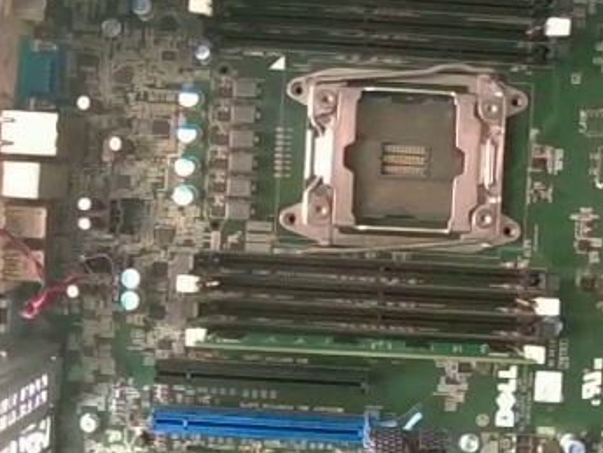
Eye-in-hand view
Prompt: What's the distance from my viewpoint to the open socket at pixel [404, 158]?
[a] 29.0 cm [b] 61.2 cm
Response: a

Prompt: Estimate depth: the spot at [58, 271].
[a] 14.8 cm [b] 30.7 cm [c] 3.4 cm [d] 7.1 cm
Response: b

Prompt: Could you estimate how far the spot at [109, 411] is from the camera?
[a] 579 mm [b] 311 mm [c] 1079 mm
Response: b

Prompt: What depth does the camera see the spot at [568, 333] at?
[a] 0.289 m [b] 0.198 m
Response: a

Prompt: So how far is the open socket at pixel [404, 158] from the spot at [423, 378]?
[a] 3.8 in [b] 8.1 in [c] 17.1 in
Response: a

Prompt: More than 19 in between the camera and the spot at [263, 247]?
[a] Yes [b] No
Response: b

